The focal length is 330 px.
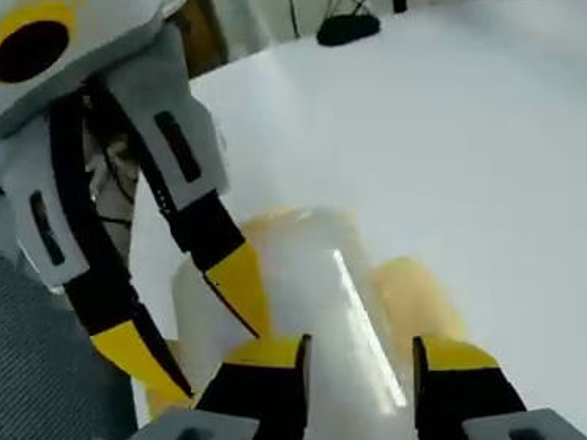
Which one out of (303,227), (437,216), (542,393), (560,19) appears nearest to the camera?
(542,393)

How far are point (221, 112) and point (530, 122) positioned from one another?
0.363 m

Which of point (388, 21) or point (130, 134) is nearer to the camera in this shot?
point (130, 134)

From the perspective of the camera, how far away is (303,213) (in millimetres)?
275

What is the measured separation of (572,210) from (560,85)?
7.76 inches

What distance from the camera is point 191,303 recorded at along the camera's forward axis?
25.6 cm

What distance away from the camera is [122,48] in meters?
0.087

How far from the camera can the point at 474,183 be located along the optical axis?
0.803 feet

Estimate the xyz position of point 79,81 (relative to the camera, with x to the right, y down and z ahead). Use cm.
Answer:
(-7.4, -4.3, 8.8)

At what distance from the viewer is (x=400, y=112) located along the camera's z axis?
1.041ft

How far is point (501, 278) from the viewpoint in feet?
0.640

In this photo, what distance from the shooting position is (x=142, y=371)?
0.118m

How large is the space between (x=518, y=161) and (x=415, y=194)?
10.3 cm

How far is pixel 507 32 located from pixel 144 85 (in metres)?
0.515

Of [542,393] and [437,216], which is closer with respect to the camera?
[542,393]

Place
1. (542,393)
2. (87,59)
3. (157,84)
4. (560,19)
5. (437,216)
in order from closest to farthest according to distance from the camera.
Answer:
(87,59) → (157,84) → (542,393) → (437,216) → (560,19)

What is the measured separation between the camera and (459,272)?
8.20 inches

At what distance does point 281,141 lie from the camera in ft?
1.115

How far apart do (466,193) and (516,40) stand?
0.320 metres

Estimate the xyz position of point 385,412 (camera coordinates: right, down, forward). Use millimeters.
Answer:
(50, 118, 173)

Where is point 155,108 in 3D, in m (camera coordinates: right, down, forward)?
(-0.050, -0.038, 0.107)

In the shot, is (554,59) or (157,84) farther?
(554,59)

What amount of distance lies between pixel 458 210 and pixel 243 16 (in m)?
2.180
